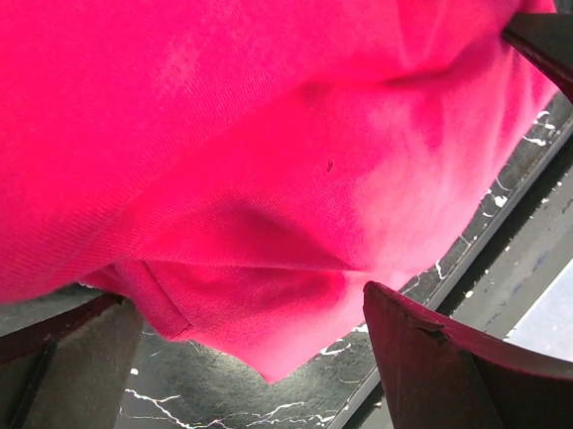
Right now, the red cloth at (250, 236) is 42 millimetres from the gripper tips.
